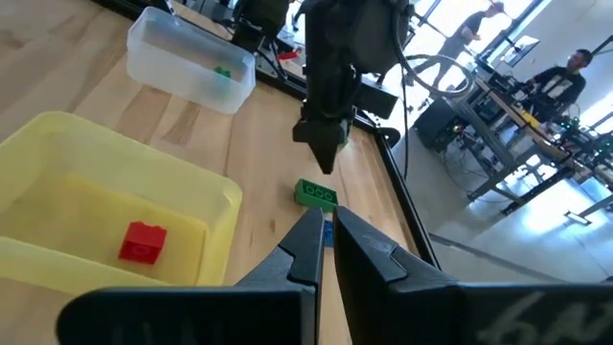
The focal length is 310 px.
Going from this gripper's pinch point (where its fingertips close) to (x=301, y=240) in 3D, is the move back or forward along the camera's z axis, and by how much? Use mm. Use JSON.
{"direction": "back", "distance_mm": 30}

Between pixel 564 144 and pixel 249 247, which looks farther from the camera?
pixel 564 144

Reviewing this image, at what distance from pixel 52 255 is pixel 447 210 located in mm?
2858

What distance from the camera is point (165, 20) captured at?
1.660 ft

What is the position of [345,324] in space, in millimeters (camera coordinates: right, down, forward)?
(46, 175, 357)

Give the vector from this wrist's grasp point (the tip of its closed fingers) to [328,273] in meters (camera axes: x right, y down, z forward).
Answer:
(0.019, 0.110, 0.286)

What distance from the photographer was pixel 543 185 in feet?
10.452

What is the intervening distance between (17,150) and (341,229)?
0.281 meters

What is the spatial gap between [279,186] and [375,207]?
194 mm

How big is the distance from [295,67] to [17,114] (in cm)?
55.5

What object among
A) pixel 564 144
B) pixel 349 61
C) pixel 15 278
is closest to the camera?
pixel 15 278

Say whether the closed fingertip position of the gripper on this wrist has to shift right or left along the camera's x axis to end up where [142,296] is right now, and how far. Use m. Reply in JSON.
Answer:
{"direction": "left", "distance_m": 0.029}

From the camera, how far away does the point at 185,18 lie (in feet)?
2.167

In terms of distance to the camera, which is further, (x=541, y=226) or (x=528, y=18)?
(x=528, y=18)

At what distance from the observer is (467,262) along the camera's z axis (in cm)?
226.7

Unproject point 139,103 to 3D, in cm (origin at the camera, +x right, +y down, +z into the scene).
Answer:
(-22.6, -9.3, 42.7)

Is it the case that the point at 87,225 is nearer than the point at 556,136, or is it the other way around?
the point at 87,225

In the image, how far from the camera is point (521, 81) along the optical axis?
11.592 feet

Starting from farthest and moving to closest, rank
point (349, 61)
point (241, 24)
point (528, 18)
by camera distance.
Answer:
point (528, 18) → point (241, 24) → point (349, 61)

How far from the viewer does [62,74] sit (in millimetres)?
390

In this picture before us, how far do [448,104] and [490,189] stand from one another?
0.990 meters

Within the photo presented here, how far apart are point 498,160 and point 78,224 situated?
12.383 feet

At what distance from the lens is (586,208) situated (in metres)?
4.048

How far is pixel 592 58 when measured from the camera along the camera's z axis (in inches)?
122.30

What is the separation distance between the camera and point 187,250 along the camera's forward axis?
0.318 meters

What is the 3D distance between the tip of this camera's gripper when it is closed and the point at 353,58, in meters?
0.234

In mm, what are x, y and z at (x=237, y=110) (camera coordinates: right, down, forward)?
(-116, -103, 538)
